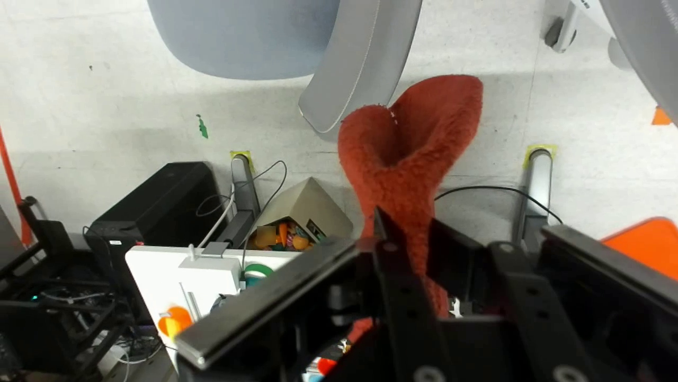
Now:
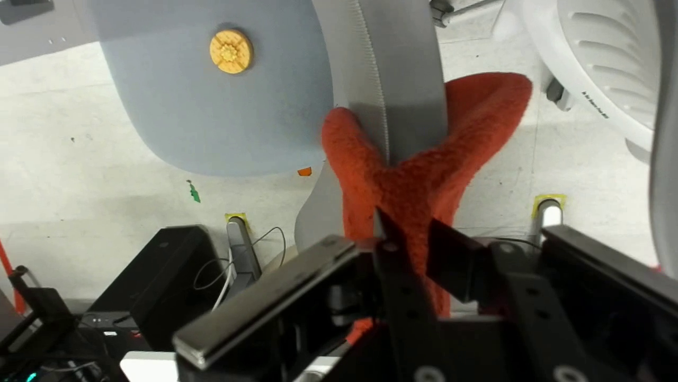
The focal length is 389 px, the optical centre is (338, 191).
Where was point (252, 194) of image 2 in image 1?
[258, 132]
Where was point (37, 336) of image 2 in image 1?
[41, 265]
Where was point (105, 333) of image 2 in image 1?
[110, 242]
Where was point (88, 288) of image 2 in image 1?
hidden
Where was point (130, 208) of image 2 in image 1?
[139, 141]
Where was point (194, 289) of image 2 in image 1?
[196, 216]
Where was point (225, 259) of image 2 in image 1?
[227, 196]
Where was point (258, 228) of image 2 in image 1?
[261, 167]
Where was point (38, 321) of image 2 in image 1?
[42, 252]
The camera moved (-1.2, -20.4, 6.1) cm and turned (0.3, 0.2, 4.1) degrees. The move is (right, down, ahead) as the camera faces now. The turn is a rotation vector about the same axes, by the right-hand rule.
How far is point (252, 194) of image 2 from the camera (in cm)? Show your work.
Same point in image 1: (258, 132)
Lens distortion: small
With the camera's turn undone = (258, 132) rotated by (-0.3, -0.2, -4.1) degrees = (253, 140)
Shift in y = 140 - 194 = -54 px
Pixels from centre = 140 - 191 = -51 px
Depth = (focal length * move down - pixels from centre * move ahead) / shift = (389 * (-20.4) - (-51) * 6.1) / (-54) = (-7935.6 - (-311.1)) / (-54) = -7624.5 / (-54) = 141.2 cm
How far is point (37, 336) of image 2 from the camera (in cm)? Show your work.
Same point in image 1: (41, 265)
Lens distortion: small
With the camera's turn undone = (41, 265) rotated by (-0.3, -0.2, -4.1) degrees = (45, 288)
Shift in y = 288 - 336 = -48 px
Pixels from centre = 288 - 191 = 97 px
Depth = (focal length * move down - pixels from centre * move ahead) / shift = (389 * (-20.4) - 97 * 6.1) / (-48) = (-7935.6 - 591.7) / (-48) = -8527.3 / (-48) = 177.7 cm
